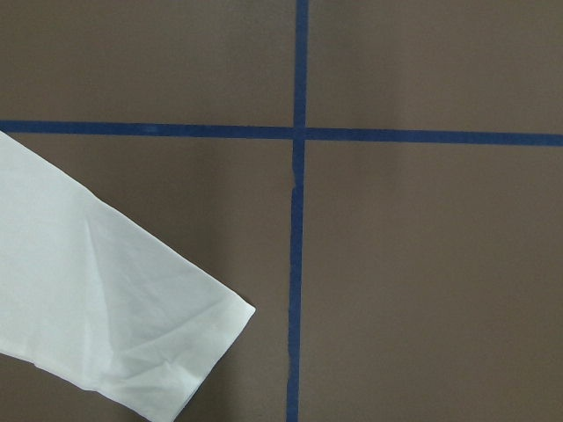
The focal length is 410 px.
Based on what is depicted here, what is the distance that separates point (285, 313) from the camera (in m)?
0.337

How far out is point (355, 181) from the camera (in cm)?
33.7

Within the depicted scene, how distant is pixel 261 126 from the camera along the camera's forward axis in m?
0.334

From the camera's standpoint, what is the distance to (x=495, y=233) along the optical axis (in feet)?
1.116

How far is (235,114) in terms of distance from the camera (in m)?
0.334

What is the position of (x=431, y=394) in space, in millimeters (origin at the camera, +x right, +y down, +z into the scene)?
(125, 155, 341)

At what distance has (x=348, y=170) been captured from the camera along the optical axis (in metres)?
0.336

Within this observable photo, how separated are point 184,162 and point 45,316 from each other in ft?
0.559

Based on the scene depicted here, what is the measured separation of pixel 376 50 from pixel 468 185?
5.35 inches

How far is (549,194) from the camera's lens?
341mm

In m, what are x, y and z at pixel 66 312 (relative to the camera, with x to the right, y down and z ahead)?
(-0.177, 0.084, 0.332)

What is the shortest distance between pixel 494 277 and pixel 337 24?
24.8cm

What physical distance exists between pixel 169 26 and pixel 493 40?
0.880 ft

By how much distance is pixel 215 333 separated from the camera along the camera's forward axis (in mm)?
334

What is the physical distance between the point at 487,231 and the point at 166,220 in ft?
0.875

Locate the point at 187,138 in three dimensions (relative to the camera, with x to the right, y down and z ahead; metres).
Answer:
(-0.078, -0.058, 0.333)

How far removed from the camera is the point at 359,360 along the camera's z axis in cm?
33.9

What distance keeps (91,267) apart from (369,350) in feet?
0.784
